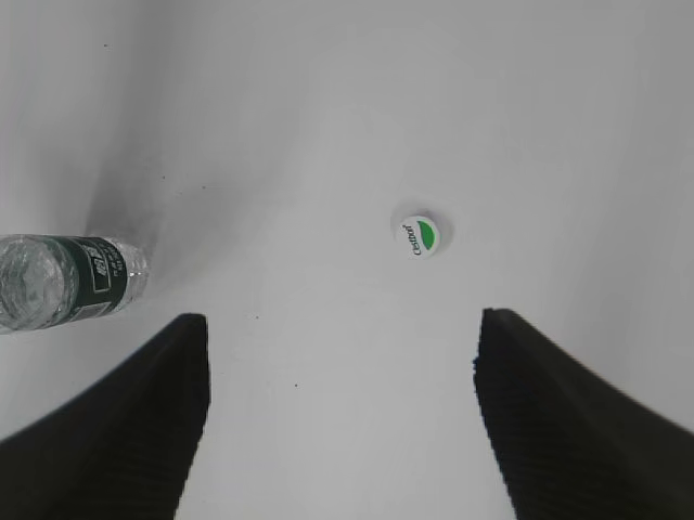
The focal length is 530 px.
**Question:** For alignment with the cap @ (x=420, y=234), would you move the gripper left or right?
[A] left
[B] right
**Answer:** B

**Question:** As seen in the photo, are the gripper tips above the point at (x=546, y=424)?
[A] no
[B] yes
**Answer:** B

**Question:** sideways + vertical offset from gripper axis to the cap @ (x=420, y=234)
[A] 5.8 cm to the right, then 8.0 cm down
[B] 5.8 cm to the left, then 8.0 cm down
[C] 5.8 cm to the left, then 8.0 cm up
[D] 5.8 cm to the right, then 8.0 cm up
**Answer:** A

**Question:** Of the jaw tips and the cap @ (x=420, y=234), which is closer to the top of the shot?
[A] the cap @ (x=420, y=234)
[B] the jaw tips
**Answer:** A

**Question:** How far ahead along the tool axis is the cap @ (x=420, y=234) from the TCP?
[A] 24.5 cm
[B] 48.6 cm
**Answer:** A

